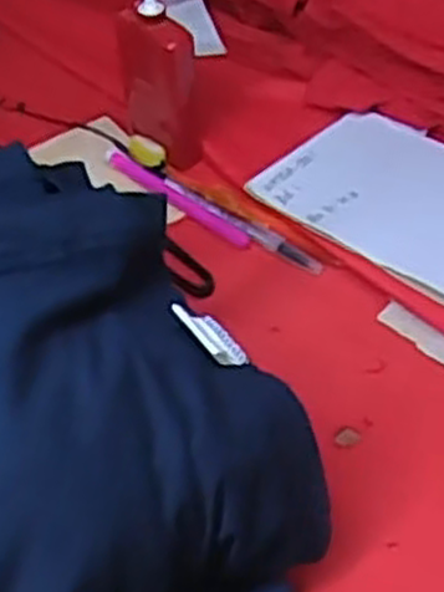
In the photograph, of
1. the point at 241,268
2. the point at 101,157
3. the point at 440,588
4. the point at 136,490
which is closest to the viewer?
the point at 136,490

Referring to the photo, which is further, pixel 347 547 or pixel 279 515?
pixel 347 547

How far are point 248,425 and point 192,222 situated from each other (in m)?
0.246

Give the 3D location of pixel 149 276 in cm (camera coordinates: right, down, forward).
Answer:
(-3.3, -0.8, 43.2)

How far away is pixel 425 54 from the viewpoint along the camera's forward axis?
654 millimetres

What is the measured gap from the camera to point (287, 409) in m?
0.424

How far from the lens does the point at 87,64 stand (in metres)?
0.749

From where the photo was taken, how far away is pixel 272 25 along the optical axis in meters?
0.751

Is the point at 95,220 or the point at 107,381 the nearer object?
the point at 107,381

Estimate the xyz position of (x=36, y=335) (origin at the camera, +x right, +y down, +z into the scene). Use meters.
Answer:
(-0.073, 0.016, 0.379)

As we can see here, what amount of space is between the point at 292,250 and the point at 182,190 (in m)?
0.089

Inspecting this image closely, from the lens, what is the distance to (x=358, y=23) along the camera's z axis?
68.6cm

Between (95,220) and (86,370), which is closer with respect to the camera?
(86,370)

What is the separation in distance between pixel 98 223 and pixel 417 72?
1.067ft

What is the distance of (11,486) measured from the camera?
1.135 feet

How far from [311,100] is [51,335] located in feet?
1.234

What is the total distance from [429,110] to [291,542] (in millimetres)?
367

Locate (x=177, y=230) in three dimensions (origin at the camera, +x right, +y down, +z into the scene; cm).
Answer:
(-2.9, -4.2, 62.3)

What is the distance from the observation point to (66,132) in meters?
0.699

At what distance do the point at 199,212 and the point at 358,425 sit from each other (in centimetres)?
19.3

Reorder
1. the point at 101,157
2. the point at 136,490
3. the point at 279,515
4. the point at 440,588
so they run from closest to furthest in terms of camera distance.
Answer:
1. the point at 136,490
2. the point at 279,515
3. the point at 440,588
4. the point at 101,157

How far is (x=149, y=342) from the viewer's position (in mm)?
409

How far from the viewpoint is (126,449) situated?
36.5cm
